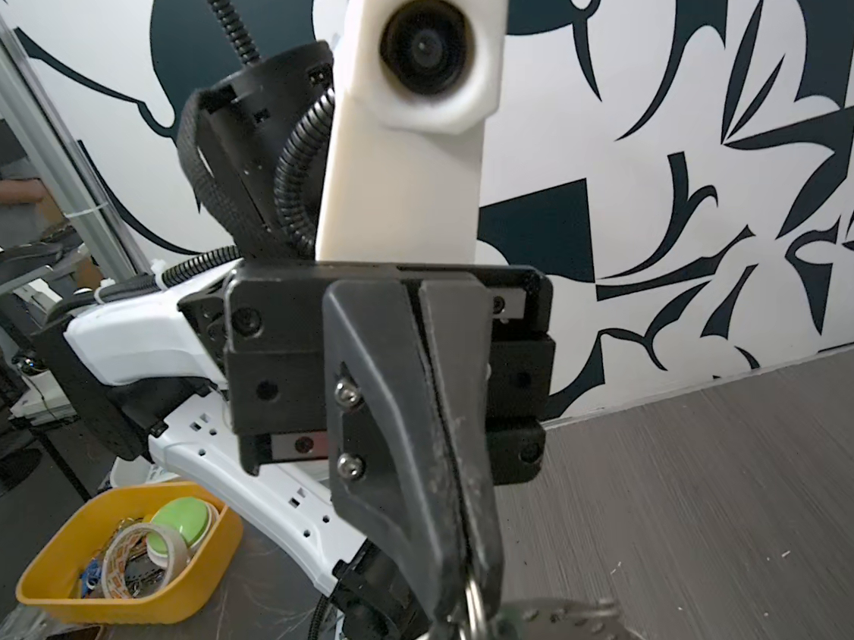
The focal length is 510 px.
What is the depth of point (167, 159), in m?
0.563
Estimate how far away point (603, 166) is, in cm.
61.2
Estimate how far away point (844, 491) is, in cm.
53.6
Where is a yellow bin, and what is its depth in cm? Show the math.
Pixel: (50, 580)
Endpoints: (39, 552), (233, 552)
Size in the image = 233 - 39 = 194 px
Real size ~ 25.1 cm
Depth = focal length * real size / size in the image = 510 * 25.1 / 194 = 66.0 cm
